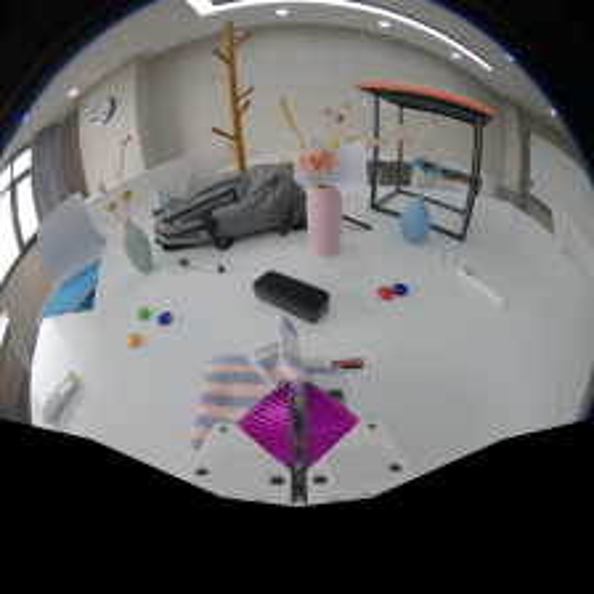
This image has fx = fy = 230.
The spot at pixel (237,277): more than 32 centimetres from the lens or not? yes
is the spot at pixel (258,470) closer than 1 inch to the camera no
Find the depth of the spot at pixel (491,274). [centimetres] 44.1 centimetres
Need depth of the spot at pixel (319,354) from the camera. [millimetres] 322 millimetres
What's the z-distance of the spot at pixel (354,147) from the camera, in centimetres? 129.1 centimetres
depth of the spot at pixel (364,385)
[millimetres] 276 millimetres
